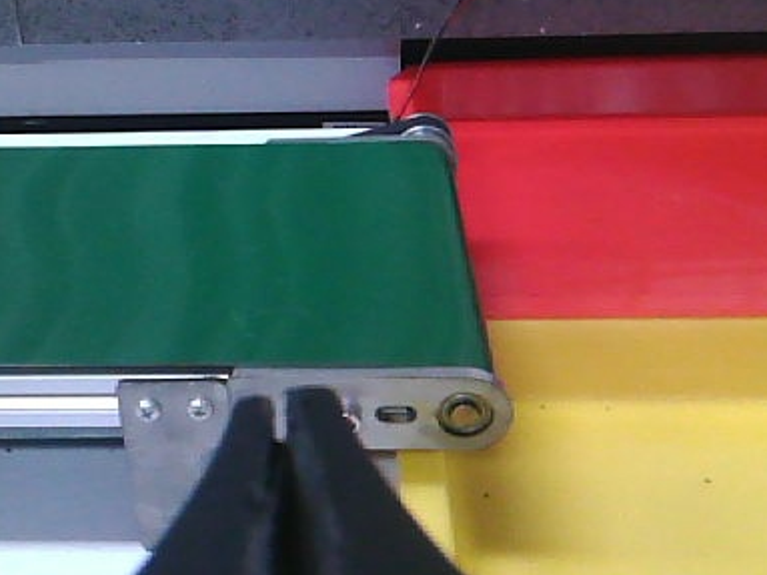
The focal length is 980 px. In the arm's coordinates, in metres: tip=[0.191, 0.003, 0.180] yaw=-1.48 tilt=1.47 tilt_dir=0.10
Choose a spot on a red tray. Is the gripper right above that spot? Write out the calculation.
Red tray: at (683, 215)
Going straight down, the gripper lands: below the image
Offset right in the image ≈ 0.181 m
Offset up in the image ≈ 0.338 m
Image right, in the arm's axes = (cos(yaw), sin(yaw)) = (cos(-1.48), sin(-1.48)) = (0.091, -0.996)
Image up, in the arm's axes = (-sin(yaw), cos(yaw)) = (0.996, 0.091)
Move = offset right × image right + offset up × image up = 0.181 × (0.091, -0.996) + 0.338 × (0.996, 0.091) = (0.353, -0.150) m
Goal = tip + move = (0.191, 0.003) + (0.353, -0.150) = (0.544, -0.147) m
Length of the move = √(0.353² + (-0.150)²) = 0.384 m
Lined up (within 0.02 m)? 0.384 ≥ 0.02, so no
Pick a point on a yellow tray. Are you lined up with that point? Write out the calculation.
Yellow tray: at (683, 525)
Going straight down, the gripper lands: below the image
Offset right in the image ≈ 0.115 m
Offset up in the image ≈ 0.148 m
Image right, in the arm's axes = (cos(yaw), sin(yaw)) = (cos(-1.48), sin(-1.48)) = (0.091, -0.996)
Image up, in the arm's axes = (-sin(yaw), cos(yaw)) = (0.996, 0.091)
Move = offset right × image right + offset up × image up = 0.115 × (0.091, -0.996) + 0.148 × (0.996, 0.091) = (0.158, -0.101) m
Goal = tip + move = (0.191, 0.003) + (0.158, -0.101) = (0.349, -0.098) m
Length of the move = √(0.158² + (-0.101)²) = 0.188 m
Lined up (within 0.02 m)? 0.188 ≥ 0.02, so no
